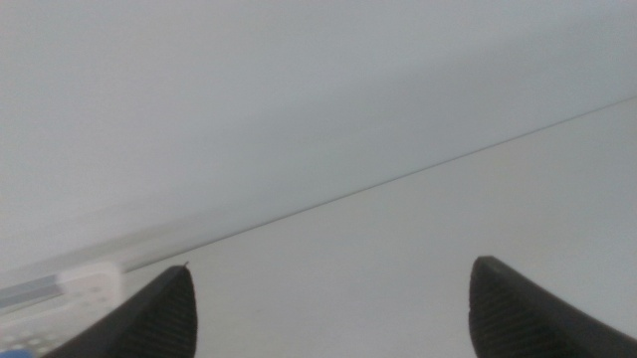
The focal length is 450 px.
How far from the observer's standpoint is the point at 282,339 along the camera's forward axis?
0.502 metres

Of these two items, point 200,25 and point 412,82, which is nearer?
point 200,25

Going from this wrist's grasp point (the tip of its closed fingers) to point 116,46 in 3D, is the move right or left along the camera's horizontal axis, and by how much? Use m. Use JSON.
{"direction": "left", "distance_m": 0.174}

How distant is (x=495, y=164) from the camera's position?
0.644 m

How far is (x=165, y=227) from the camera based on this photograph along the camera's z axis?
1.838 feet

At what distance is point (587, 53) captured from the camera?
59.1cm

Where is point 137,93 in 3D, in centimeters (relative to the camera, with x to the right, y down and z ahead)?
(-16.7, -7.9, 42.0)

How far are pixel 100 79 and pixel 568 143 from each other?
609 millimetres

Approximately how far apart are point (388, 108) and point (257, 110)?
0.538 feet

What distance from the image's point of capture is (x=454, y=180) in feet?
2.079

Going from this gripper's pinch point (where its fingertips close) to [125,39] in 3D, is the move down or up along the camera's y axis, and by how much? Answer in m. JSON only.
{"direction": "up", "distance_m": 0.149}

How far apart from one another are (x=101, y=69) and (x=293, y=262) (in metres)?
0.312

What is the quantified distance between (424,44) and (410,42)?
0.75 inches

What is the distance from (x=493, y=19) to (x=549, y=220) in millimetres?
257

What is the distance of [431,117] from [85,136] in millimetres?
399

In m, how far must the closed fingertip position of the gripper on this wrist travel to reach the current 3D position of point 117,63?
0.352

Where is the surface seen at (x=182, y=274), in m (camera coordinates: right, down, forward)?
(-0.033, 0.023, 0.109)

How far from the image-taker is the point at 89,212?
504 mm

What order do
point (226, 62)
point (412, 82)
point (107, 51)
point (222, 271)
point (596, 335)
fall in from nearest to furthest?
1. point (596, 335)
2. point (107, 51)
3. point (226, 62)
4. point (412, 82)
5. point (222, 271)

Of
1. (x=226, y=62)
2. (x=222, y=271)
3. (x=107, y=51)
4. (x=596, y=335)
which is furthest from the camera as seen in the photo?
(x=222, y=271)

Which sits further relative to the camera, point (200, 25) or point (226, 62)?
point (226, 62)

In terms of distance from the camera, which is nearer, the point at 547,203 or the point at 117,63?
the point at 117,63

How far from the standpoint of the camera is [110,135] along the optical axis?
0.444 m

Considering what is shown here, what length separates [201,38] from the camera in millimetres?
402

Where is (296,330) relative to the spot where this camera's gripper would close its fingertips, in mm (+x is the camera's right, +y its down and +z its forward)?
(-29, 140, 388)

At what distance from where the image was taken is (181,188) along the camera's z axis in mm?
524

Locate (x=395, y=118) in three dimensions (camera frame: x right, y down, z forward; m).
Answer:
(0.096, -0.075, 0.561)
